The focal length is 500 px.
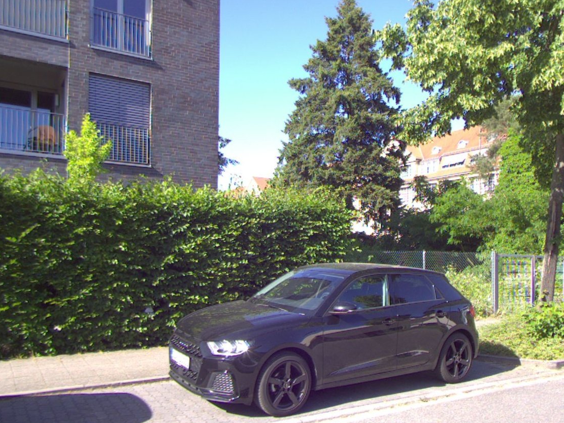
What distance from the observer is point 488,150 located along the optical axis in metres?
23.5

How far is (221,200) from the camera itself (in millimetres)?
8781

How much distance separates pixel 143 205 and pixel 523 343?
635cm

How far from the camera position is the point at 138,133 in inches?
558

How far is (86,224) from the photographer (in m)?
7.52

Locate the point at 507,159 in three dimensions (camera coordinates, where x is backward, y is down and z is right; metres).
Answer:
(-21.65, -2.10, 9.60)

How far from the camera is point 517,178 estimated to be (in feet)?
68.5

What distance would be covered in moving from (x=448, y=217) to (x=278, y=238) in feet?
45.1

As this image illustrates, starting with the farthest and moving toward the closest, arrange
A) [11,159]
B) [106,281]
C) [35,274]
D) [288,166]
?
[288,166] → [11,159] → [106,281] → [35,274]

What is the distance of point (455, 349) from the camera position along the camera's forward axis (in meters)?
6.17

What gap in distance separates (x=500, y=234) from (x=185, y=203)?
1533 cm

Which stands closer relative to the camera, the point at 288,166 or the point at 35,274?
the point at 35,274

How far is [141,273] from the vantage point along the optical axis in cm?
807

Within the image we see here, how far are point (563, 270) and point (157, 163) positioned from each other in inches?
464

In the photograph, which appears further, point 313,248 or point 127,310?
point 313,248

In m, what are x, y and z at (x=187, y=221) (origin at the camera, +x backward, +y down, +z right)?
(-8.44, 0.17, -1.60)

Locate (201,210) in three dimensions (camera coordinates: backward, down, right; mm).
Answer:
(-8503, -7, -1375)

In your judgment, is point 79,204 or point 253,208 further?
point 253,208

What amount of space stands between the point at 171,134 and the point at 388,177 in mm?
24384

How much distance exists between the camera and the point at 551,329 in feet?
25.9

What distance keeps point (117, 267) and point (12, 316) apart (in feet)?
5.14

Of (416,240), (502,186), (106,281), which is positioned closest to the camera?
(106,281)

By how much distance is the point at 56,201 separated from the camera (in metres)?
7.37
